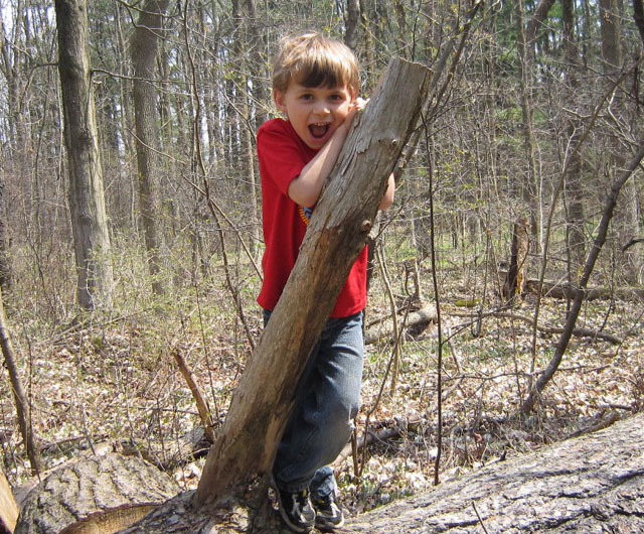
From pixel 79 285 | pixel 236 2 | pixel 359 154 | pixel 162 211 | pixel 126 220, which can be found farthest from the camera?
pixel 126 220

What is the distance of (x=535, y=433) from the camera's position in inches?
156

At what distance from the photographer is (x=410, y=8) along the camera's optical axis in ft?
14.0

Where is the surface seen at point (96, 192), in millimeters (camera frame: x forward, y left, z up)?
(7352, 3233, 1059)

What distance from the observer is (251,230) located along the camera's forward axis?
21.0ft

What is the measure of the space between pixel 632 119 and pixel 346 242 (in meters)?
5.87

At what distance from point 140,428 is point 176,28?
5.13 meters

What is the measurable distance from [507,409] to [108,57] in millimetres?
23537

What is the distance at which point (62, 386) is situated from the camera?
16.8 feet

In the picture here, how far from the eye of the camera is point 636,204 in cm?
949

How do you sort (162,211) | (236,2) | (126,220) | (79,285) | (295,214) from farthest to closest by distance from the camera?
(126,220) → (236,2) → (162,211) → (79,285) → (295,214)

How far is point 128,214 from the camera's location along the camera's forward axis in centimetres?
1664

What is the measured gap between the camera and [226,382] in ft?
17.6

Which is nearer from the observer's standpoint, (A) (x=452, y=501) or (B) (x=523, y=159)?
(A) (x=452, y=501)

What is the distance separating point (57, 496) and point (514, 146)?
12.9 metres

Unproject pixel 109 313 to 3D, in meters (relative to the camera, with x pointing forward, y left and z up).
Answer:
(6.20, 2.57, -0.56)

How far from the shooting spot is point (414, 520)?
6.07ft

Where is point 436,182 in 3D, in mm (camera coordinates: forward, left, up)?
(5852, -1301, 957)

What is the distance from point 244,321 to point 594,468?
7.61 feet

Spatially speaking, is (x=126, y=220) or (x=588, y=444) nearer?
(x=588, y=444)

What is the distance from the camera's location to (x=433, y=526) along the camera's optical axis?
70.5 inches

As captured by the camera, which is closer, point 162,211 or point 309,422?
point 309,422

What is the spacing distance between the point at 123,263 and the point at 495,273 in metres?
5.67
